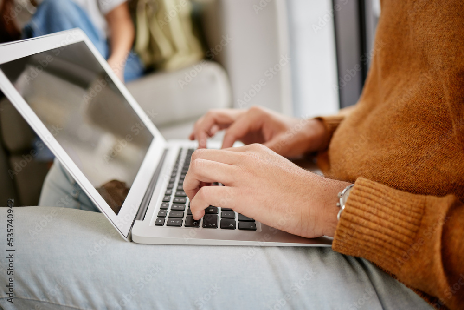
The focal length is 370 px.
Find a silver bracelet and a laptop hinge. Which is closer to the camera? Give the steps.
Silver bracelet: pixel (343, 199), depth ≈ 40.9 cm
Laptop hinge: pixel (150, 189), depth ≈ 55.9 cm
Compare the depths: 40.9 < 55.9
Answer: silver bracelet
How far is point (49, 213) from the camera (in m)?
0.472
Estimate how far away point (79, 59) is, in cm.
57.9
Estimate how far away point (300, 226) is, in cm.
42.0
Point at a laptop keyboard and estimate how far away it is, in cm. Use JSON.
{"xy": [182, 207], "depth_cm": 48.6}
